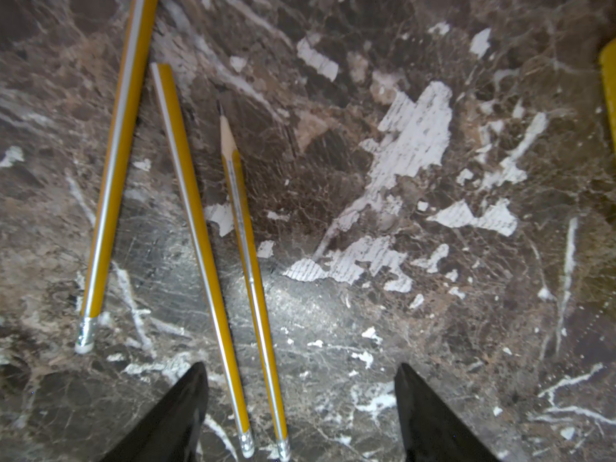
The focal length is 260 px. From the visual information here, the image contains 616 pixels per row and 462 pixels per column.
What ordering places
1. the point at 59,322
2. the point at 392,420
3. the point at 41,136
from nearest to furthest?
1. the point at 41,136
2. the point at 59,322
3. the point at 392,420

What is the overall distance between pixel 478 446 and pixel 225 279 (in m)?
0.103

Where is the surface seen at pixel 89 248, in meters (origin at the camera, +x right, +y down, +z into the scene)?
(-0.095, 0.007, 0.109)

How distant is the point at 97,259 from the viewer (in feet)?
0.354

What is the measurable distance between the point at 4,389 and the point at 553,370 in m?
0.314

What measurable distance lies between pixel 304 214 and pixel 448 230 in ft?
0.241

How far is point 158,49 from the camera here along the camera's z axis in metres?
0.092

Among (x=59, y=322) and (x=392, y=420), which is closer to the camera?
(x=59, y=322)

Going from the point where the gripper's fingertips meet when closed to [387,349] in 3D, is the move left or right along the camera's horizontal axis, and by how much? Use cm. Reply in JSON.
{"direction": "right", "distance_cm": 4.8}

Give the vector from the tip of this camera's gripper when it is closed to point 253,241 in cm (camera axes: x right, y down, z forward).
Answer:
(-2.2, -4.6, 2.3)

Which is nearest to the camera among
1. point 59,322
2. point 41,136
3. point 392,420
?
point 41,136

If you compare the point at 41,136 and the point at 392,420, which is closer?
the point at 41,136

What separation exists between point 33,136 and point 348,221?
0.129 metres

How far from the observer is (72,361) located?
0.404ft

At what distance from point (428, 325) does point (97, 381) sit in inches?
6.97

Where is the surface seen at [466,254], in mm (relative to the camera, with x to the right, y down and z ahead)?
(83, 12, 138)

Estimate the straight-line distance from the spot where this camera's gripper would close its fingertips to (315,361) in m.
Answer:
0.052

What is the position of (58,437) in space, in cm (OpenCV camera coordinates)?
(-13.4, 10.4, 13.4)

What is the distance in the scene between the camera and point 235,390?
5.49 inches

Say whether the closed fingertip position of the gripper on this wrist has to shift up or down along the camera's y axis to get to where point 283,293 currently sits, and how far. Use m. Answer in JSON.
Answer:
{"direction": "up", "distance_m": 0.021}

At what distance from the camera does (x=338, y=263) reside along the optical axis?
12.8 cm

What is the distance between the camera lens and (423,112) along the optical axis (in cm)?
11.3

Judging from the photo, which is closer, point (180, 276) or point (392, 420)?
point (180, 276)

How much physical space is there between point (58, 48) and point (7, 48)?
0.054ft

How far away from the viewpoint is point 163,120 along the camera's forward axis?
97 mm

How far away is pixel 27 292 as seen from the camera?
11.0 cm

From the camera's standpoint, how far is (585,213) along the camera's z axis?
0.141 metres
